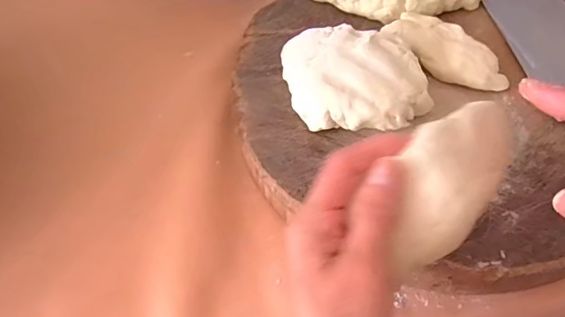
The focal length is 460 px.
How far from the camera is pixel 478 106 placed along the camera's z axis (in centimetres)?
26.0

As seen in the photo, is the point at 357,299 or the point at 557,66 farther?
the point at 557,66

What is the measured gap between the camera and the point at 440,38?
37.7 centimetres

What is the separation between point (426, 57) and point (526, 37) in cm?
10.4

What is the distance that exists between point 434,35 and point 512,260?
201mm

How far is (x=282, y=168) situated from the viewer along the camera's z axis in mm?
337

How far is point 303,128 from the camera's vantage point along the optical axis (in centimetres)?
35.7

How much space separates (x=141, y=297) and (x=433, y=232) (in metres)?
0.205

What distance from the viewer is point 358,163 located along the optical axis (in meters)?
0.226

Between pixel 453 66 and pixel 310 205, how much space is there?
213 millimetres

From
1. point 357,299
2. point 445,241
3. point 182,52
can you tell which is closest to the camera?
point 357,299

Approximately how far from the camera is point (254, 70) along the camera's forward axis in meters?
0.396

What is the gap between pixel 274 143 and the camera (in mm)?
352

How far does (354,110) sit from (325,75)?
1.46 inches

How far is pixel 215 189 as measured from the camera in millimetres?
369

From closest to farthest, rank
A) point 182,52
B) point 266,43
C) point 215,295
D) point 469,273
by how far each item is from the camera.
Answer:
1. point 469,273
2. point 215,295
3. point 266,43
4. point 182,52

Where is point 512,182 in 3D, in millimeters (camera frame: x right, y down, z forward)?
(166, 17, 309)

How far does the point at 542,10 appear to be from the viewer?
40.8 centimetres

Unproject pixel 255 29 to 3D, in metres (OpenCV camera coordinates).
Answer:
(-0.020, -0.113, 0.425)

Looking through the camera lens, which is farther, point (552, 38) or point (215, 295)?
point (552, 38)

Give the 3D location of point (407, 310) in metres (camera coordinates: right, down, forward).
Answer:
(0.087, 0.105, 0.303)
